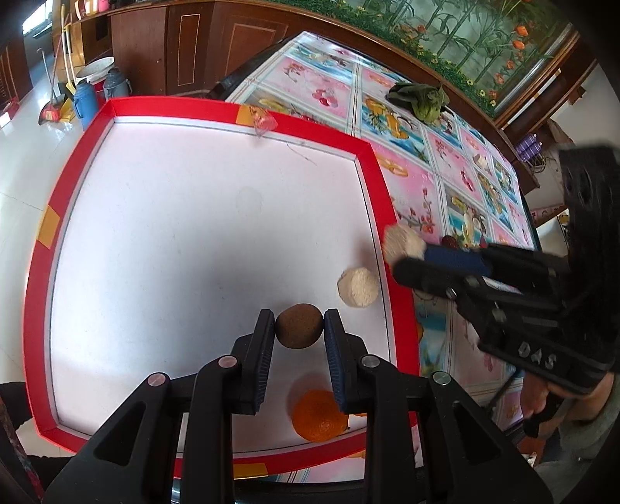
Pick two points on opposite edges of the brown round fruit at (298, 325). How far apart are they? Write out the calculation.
Actual span ≈ 2.2 cm
Opposite edges: (295, 305), (303, 348)
Span in the image = sqrt((303 - 295)^2 + (348 - 305)^2) = 44 px
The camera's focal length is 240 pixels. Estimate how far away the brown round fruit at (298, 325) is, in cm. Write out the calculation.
Distance from the camera = focal length * actual span / span in the image = 240 * 2.2 / 44 = 12.0 cm
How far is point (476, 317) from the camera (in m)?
0.080
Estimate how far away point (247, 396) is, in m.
0.065
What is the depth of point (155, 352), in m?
0.114
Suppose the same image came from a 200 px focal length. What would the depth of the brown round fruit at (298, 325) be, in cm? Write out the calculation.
Distance from the camera = focal length * actual span / span in the image = 200 * 2.2 / 44 = 10.0 cm
